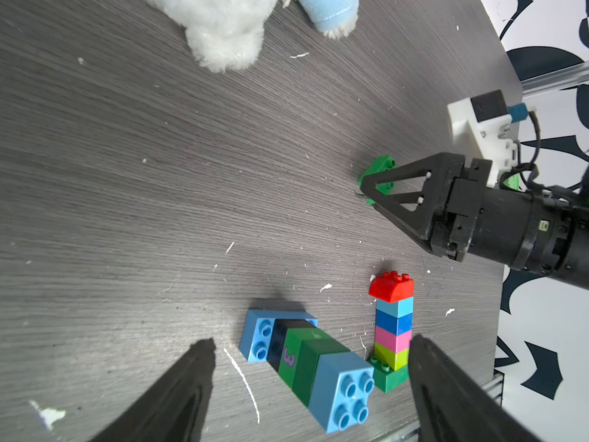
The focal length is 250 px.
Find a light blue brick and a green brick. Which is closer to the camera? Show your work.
Light blue brick: pixel (400, 308), depth ≈ 28.9 cm
Green brick: pixel (313, 348), depth ≈ 16.6 cm
Comparison: 16.6 < 28.9
Closer: green brick
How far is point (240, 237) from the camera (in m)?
0.202
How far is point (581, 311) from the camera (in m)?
0.562
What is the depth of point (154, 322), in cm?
16.7
